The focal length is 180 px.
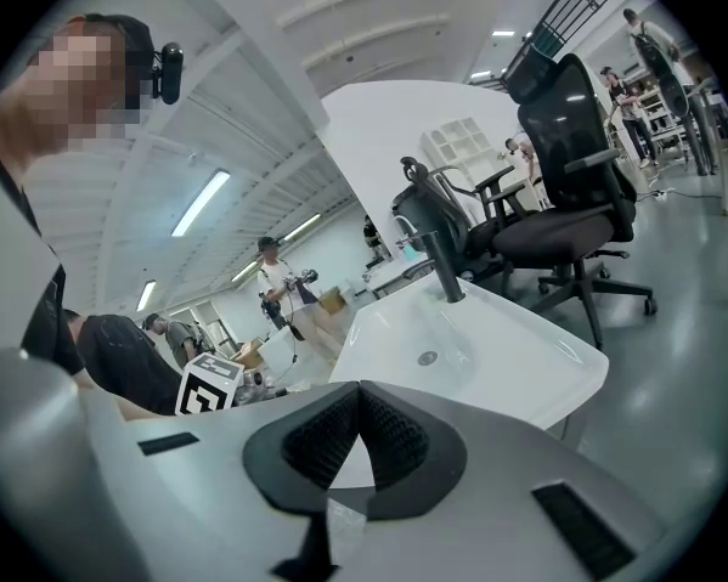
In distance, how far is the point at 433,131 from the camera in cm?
217.5

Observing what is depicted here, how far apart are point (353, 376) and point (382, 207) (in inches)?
82.23

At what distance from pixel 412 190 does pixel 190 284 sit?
5378 millimetres

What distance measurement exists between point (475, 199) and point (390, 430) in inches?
76.78

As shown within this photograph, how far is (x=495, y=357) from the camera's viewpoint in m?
0.224

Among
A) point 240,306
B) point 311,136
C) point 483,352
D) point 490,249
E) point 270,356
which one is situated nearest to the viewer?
point 483,352

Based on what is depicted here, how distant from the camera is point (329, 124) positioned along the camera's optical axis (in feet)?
5.976

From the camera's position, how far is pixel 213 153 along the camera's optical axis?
1.419m

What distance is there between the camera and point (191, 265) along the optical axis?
3012 mm

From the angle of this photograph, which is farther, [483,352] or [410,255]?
[410,255]

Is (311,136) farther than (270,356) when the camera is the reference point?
No

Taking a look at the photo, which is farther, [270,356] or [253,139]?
[270,356]

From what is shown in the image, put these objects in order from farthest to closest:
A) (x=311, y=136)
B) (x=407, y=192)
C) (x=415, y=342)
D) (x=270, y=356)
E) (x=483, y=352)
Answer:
(x=270, y=356) > (x=311, y=136) > (x=407, y=192) > (x=415, y=342) > (x=483, y=352)

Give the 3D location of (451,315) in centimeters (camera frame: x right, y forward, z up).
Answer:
(20.2, 39.9, -5.6)

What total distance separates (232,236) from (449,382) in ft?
14.654

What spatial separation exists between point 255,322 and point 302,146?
4828mm

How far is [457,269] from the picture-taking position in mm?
1559

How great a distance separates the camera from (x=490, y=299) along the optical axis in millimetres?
343

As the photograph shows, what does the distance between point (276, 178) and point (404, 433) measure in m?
3.312

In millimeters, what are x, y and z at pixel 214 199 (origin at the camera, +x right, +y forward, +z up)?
(-2248, 2121, 1382)

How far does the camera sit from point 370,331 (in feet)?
1.960

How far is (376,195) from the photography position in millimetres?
2073

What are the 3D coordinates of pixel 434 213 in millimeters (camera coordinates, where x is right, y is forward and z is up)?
(615, 1470, 676)
